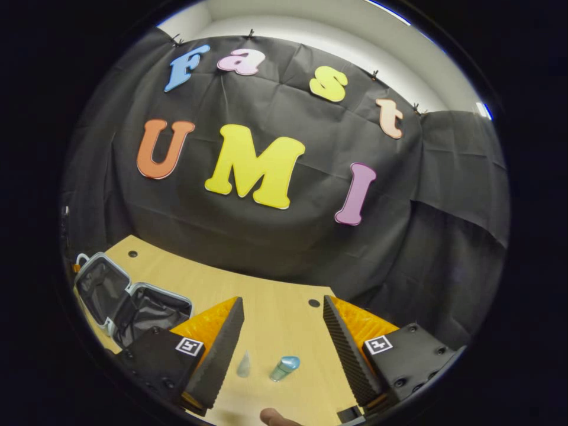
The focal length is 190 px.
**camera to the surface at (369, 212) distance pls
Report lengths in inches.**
36.0

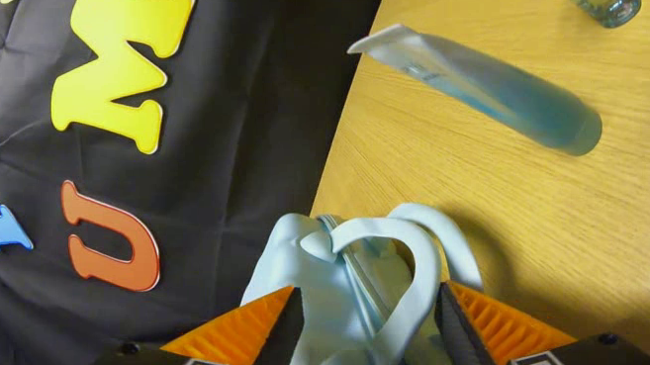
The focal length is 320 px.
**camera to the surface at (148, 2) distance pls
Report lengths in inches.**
16.8

